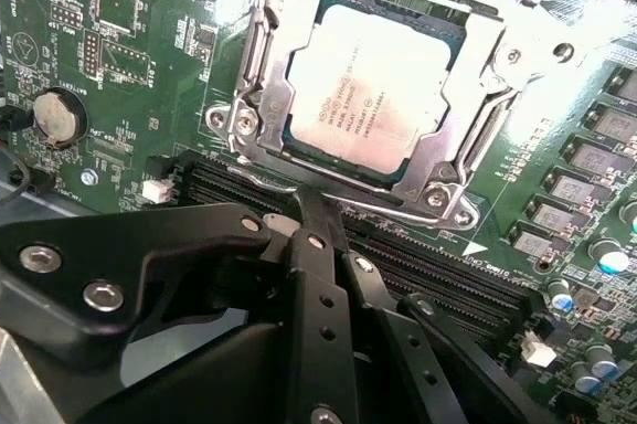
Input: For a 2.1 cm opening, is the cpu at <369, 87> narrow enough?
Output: No.
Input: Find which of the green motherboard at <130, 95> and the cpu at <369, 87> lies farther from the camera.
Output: The green motherboard.
